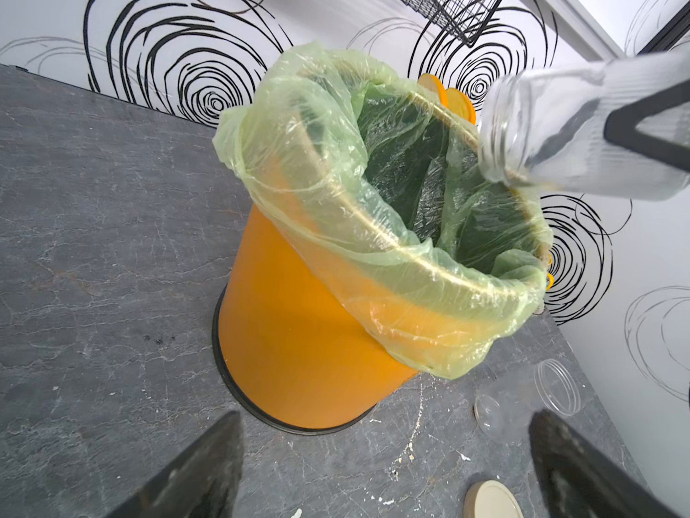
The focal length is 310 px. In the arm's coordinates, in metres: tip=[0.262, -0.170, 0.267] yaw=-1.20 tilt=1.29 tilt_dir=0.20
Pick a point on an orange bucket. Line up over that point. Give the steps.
Orange bucket: pixel (306, 370)
Where the gripper would land: (225, 513)
Gap right in the image ≈ 0.014 m
Gap up in the image ≈ 0.074 m
Image right, in the arm's axes = (cos(yaw), sin(yaw)) = (cos(-1.20), sin(-1.20)) = (0.362, -0.932)
Image up, in the arm's axes = (-sin(yaw), cos(yaw)) = (0.932, 0.362)
Move = gap right × image right + gap up × image up = 0.014 × (0.362, -0.932) + 0.074 × (0.932, 0.362) = (0.074, 0.014) m
Goal = tip + move = (0.262, -0.170) + (0.074, 0.014) = (0.336, -0.156) m
Distance to move = √(0.074² + 0.014²) = 0.075 m
Lined up to begin with (within 0.02 m)? 0.075 ≥ 0.02, so no
